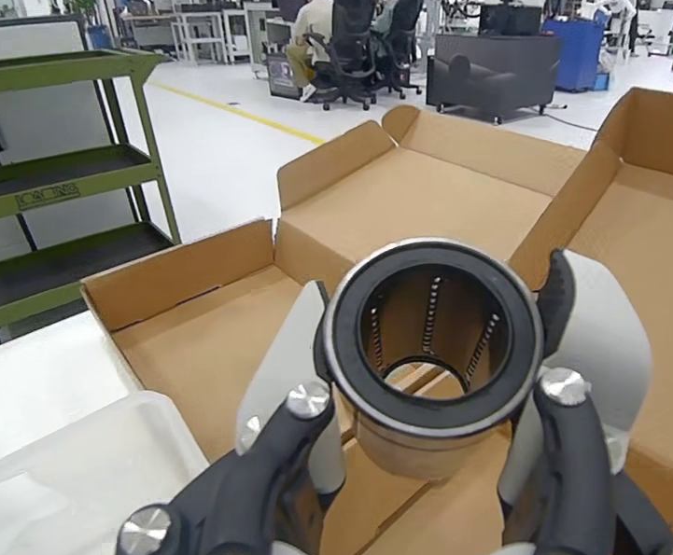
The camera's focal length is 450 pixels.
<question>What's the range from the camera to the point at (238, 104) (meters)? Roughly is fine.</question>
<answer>approximately 3.7 m</answer>
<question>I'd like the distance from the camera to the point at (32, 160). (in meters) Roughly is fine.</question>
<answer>approximately 1.5 m</answer>
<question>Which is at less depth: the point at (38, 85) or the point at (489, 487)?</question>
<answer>the point at (489, 487)</answer>
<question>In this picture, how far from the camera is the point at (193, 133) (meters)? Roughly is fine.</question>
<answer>approximately 3.1 m</answer>
